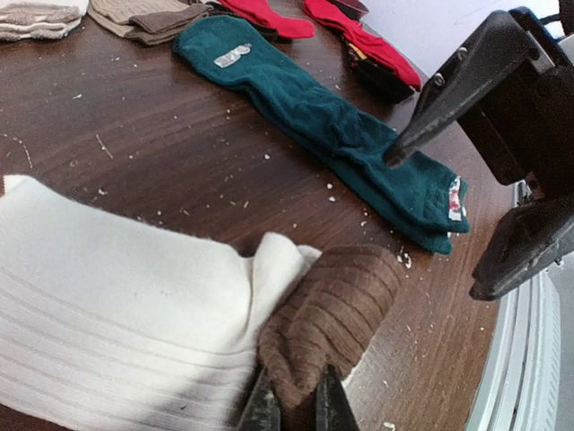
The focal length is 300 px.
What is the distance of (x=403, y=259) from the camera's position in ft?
0.584

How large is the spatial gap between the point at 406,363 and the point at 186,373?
0.109 m

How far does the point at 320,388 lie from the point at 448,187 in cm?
20.0

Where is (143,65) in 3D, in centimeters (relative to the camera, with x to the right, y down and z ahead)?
(-9.9, -10.4, 16.2)

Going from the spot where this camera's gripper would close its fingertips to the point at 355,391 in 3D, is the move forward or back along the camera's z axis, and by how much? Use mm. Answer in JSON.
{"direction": "forward", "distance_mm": 25}

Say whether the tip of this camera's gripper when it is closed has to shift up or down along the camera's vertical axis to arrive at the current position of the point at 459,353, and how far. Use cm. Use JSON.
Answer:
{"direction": "down", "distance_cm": 2.9}

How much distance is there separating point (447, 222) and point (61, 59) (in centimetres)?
27.7

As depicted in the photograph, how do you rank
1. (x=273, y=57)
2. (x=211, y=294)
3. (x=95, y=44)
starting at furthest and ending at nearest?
1. (x=273, y=57)
2. (x=95, y=44)
3. (x=211, y=294)

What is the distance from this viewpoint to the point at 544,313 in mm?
250

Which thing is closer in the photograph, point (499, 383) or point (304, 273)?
point (304, 273)

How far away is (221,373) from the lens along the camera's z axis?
0.298 feet

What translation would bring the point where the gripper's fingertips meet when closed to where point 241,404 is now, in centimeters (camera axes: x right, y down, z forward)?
(-1.9, 0.7, -0.6)

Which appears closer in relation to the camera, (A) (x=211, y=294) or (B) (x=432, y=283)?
(A) (x=211, y=294)

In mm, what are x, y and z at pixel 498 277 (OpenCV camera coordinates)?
(73, 19, 90)

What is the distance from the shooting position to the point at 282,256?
0.119 meters

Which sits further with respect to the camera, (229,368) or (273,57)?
(273,57)

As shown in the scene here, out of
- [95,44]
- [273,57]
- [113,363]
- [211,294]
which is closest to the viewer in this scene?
[113,363]

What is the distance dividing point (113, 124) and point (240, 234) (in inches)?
3.49

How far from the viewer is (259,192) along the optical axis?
0.499 ft

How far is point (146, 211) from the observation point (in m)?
0.117

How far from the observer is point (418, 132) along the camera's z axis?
88 mm

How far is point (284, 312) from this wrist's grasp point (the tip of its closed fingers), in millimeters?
24

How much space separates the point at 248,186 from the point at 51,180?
0.316 feet

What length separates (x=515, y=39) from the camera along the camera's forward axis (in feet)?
0.256

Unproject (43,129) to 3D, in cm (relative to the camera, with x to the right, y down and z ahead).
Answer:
(-12.4, -4.6, 10.8)

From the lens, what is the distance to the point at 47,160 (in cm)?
10.3

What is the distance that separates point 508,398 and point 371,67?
0.333 m
